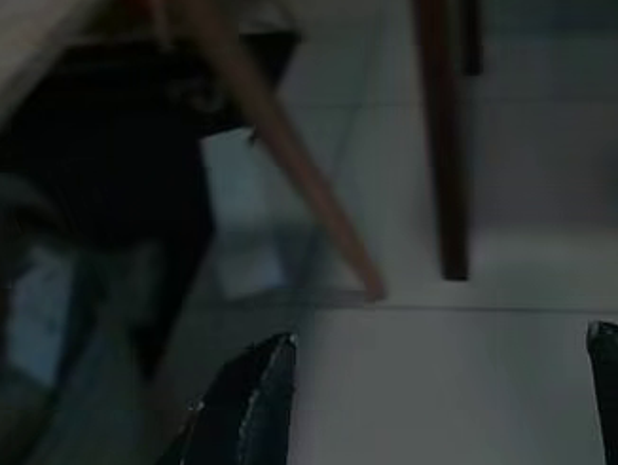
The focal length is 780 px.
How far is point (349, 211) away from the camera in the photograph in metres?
1.23

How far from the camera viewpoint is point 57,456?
0.62 meters

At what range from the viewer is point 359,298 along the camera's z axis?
3.575ft

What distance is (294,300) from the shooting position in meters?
1.11

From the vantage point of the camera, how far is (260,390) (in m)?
0.09
